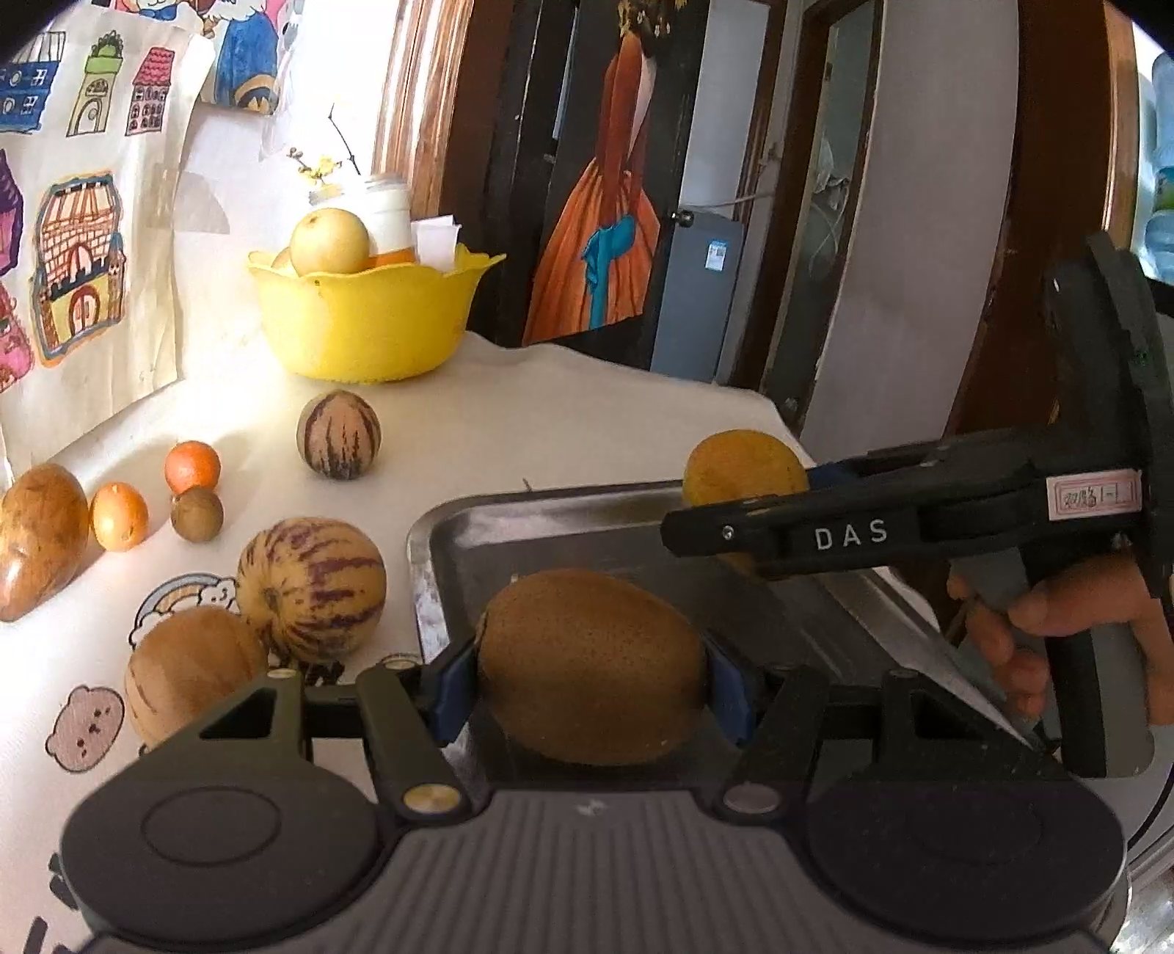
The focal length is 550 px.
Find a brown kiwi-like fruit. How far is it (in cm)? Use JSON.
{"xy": [588, 667], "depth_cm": 11.9}
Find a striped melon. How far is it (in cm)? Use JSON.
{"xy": [312, 581], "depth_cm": 14.3}
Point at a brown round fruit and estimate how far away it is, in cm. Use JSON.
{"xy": [197, 511], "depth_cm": 19.7}
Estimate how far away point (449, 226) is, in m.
0.411
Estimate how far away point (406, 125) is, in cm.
39.8
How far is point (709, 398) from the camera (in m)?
0.482
